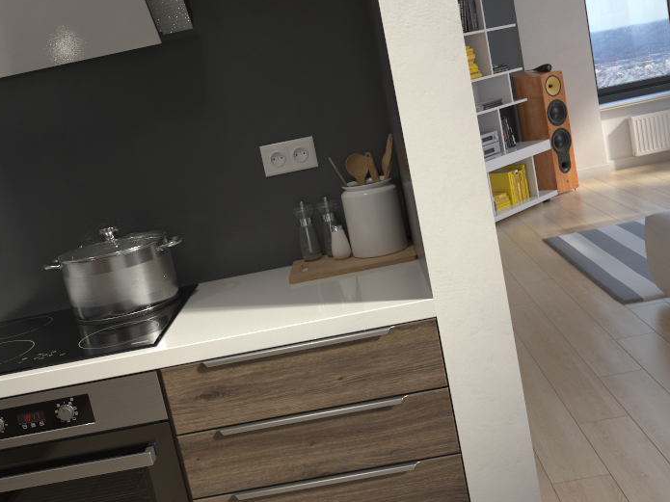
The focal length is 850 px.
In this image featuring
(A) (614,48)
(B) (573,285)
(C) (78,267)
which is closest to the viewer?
(C) (78,267)

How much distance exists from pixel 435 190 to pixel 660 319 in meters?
2.49

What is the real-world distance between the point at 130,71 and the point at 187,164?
29cm

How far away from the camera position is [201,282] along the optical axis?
94.4 inches

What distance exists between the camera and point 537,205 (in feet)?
22.7

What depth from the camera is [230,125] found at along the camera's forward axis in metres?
2.31

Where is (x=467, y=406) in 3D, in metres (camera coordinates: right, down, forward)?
(0.28, 0.33, 1.83)

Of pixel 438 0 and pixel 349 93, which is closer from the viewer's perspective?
pixel 438 0

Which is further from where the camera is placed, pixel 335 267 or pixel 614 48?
pixel 614 48

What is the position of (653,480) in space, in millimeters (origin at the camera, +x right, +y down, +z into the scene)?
(936, 675, 2548)

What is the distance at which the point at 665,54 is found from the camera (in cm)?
791

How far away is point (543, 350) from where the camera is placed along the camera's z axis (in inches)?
148

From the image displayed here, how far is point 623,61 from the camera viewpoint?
7.92m

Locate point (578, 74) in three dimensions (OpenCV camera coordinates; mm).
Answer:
(2129, -1542, 7498)

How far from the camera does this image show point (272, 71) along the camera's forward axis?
2.28 m

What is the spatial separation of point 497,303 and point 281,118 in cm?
85

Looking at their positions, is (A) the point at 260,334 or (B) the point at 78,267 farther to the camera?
(B) the point at 78,267

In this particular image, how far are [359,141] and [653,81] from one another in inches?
252

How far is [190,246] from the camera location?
7.80 feet

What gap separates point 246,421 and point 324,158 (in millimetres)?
801

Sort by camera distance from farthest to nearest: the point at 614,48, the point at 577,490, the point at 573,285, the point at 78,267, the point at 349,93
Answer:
1. the point at 614,48
2. the point at 573,285
3. the point at 577,490
4. the point at 349,93
5. the point at 78,267

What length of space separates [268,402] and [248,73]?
92cm

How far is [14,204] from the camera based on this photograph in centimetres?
236
